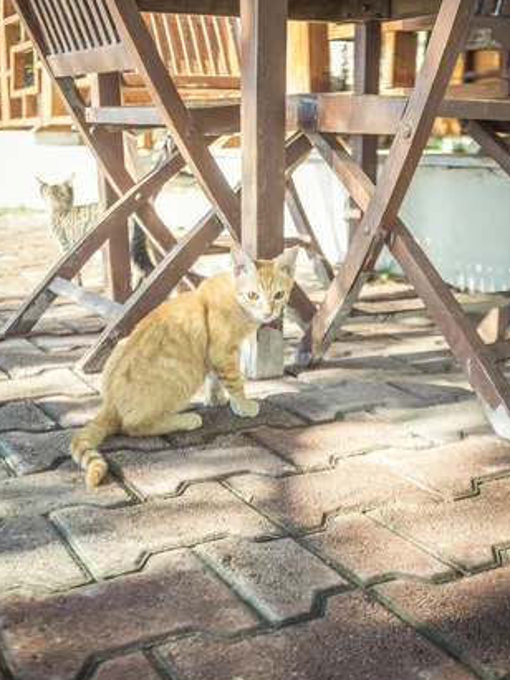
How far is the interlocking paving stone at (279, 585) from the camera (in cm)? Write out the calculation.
Endpoints: (195, 548), (344, 583)
Physical size ≈ 31.5 cm
Size in pixels = √((344 − 195)² + (583 − 548)²) = 153 px
Focal length ≈ 820 px
Distance = focal length × physical size / size in pixels = 820 × 31.5 / 153 = 168.8 cm
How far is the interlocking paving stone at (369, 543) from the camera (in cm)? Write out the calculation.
Endpoints: (305, 540), (451, 571)
Physical size ≈ 32.5 cm
Size in pixels = √((451 − 305)² + (571 − 540)²) = 149 px
Distance = focal length × physical size / size in pixels = 820 × 32.5 / 149 = 178.9 cm
